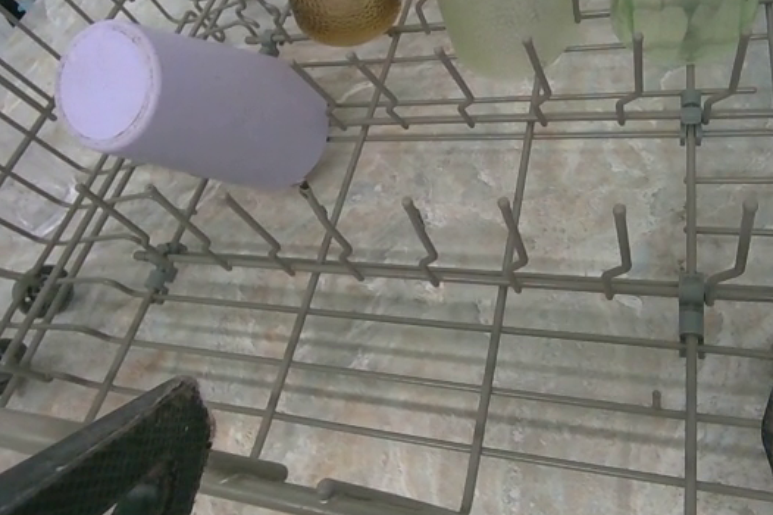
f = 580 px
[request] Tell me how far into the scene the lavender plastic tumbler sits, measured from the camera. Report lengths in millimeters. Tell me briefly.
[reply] Approximately 273 mm.
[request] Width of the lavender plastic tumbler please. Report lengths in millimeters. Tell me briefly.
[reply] Around 66 mm across.
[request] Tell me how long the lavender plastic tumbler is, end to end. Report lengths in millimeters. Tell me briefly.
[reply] around 143 mm
